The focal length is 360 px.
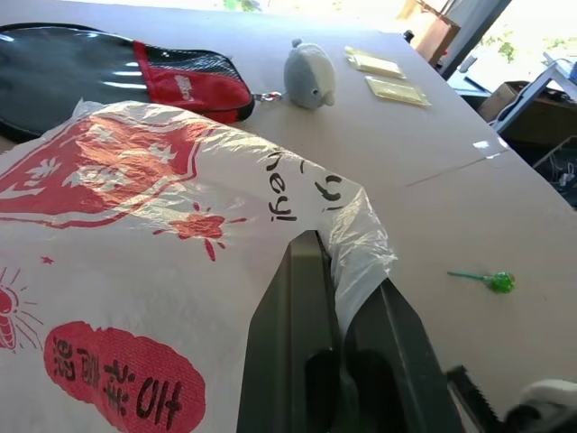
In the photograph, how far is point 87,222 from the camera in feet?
0.42

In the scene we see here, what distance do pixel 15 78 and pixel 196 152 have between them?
0.29 metres

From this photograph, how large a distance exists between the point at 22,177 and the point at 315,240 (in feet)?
0.45

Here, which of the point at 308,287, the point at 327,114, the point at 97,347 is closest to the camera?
the point at 308,287

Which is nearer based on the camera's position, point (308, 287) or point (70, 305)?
point (308, 287)

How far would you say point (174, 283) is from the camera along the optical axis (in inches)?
4.54

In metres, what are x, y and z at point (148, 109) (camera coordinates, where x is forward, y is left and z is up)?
(0.167, 0.065, 0.050)

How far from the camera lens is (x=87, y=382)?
11.1 cm

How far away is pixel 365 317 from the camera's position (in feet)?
0.21

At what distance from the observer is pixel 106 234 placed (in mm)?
126

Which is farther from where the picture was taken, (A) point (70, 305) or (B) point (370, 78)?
(B) point (370, 78)

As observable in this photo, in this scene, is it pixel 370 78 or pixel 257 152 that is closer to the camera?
pixel 257 152

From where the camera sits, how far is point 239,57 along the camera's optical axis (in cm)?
49.6

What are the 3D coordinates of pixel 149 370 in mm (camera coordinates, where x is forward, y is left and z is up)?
(102, 39, -44)

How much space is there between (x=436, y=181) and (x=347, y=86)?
0.21m

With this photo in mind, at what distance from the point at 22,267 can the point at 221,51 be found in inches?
17.14

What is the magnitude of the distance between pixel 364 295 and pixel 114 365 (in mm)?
83

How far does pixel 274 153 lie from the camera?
12.1cm

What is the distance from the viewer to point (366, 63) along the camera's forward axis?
0.64 meters

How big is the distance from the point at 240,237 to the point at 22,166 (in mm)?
111

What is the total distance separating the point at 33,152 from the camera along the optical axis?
0.16 metres

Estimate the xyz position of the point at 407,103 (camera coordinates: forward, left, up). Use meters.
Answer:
(0.614, -0.208, 0.195)

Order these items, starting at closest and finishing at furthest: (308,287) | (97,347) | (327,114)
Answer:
(308,287), (97,347), (327,114)
